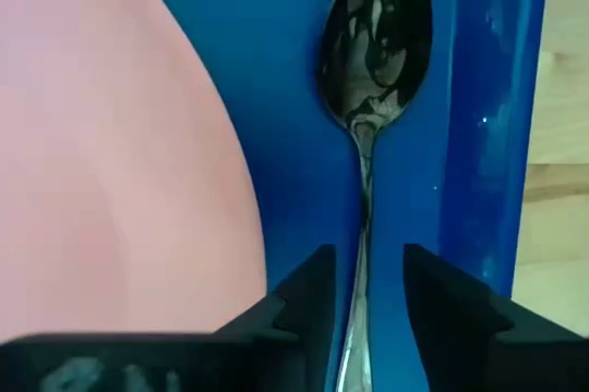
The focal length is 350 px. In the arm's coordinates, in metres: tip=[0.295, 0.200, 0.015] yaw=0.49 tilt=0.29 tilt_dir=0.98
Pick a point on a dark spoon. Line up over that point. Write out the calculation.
Dark spoon: pixel (375, 55)
Where the gripper would land: (355, 236)
Offset right in the picture: about 0.002 m
Offset up in the picture: about 0.060 m
Picture right, in the arm's axes = (cos(yaw), sin(yaw)) = (cos(0.49), sin(0.49)) = (0.882, 0.471)
Picture up, in the arm's axes = (-sin(yaw), cos(yaw)) = (-0.471, 0.882)
Move = offset right * picture right + offset up * picture up = 0.002 * (0.882, 0.471) + 0.060 * (-0.471, 0.882) = (-0.026, 0.054) m
Goal = tip + move = (0.295, 0.200) + (-0.026, 0.054) = (0.269, 0.254) m
Length of the move = sqrt((-0.026)^2 + 0.054^2) = 0.060 m
Lined up already (within 0.02 m)? 0.060 >= 0.02, so no
